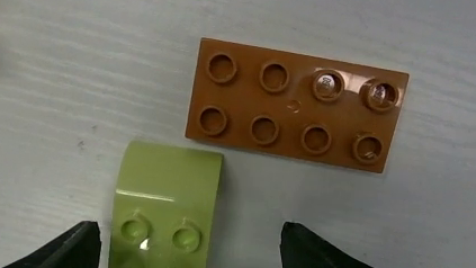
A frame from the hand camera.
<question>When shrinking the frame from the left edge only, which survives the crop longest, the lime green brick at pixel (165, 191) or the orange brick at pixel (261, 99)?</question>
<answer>The orange brick</answer>
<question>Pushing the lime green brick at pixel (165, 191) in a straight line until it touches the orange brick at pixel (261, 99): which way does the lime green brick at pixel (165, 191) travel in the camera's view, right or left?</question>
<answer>Right</answer>
